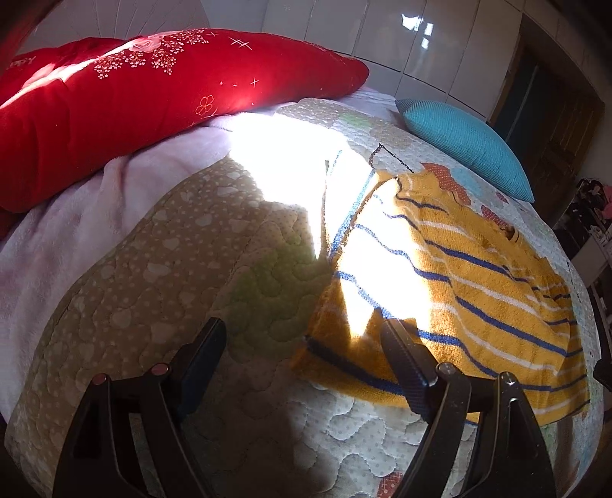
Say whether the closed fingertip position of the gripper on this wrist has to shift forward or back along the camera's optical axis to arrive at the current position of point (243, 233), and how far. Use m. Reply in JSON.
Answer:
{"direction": "forward", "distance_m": 0.037}

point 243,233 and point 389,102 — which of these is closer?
point 243,233

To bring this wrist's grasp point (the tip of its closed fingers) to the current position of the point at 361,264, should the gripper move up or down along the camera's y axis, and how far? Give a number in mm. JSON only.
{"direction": "up", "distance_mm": 30}

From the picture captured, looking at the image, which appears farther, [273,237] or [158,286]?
[273,237]

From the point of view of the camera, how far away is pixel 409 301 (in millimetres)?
132

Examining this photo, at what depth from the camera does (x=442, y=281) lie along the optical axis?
0.138m

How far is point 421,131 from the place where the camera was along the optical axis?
0.436m

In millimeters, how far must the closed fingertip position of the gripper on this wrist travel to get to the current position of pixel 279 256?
49

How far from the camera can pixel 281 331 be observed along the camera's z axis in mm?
126

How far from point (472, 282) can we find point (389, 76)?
6.656ft

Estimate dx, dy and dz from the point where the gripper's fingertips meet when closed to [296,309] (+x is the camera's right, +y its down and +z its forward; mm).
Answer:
(-4, -3, 8)

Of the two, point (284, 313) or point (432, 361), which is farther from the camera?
point (284, 313)

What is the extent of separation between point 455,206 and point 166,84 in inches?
14.47

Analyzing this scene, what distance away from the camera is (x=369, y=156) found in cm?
32.5

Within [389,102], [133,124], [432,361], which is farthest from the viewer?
[389,102]

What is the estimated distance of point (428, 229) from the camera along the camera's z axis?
17.9 cm

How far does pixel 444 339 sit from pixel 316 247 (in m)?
0.111

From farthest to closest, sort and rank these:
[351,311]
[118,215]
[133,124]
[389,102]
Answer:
[389,102] → [133,124] → [118,215] → [351,311]

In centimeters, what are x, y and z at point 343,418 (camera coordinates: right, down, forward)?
(2.1, 8.4, 10.0)

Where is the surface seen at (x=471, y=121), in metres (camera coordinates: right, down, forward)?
(0.425, -0.341, 0.409)

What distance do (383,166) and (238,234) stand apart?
25.2 cm

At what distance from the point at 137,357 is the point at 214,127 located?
324mm

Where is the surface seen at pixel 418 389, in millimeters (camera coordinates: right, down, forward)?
(41, 47, 67)

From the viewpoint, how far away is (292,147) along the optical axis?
0.284 m

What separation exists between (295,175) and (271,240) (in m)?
0.104

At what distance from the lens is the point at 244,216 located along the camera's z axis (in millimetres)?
178

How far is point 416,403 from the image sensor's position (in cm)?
6.5
